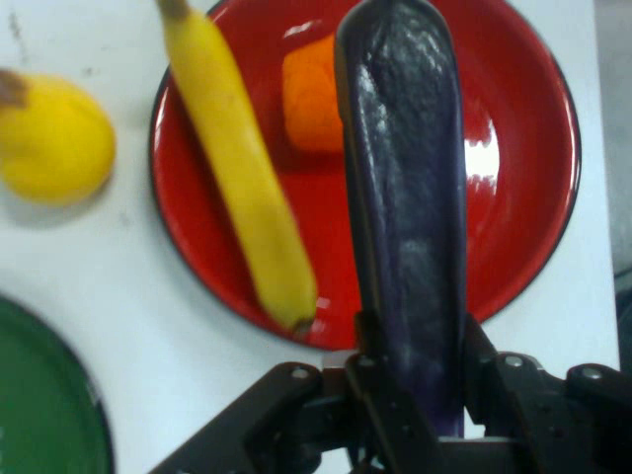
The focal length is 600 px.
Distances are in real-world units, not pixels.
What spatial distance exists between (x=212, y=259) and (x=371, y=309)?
0.185 meters

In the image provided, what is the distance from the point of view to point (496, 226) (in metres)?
0.361

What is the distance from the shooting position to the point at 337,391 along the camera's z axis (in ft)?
0.443

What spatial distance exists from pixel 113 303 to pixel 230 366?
0.081 m

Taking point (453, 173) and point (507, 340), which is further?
point (507, 340)

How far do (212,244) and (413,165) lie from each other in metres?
0.210

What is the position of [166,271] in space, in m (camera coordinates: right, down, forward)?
(-0.091, 0.021, 0.364)

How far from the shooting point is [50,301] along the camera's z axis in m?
0.363

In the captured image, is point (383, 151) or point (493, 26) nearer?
point (383, 151)

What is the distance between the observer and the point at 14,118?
12.01 inches

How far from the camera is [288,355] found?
0.353 metres

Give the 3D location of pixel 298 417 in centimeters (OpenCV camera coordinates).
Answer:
(-0.4, 3.9, 12.8)

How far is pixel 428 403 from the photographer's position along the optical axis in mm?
162

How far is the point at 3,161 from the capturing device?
1.050ft

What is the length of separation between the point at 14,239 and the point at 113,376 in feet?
0.346

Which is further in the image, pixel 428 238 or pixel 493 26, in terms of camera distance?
pixel 493 26

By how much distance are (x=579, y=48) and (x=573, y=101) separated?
2.20 inches

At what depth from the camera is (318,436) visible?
0.133 metres

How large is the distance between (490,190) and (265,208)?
5.60 inches

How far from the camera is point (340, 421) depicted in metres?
0.134

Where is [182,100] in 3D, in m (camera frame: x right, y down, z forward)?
(-0.077, -0.079, 0.345)
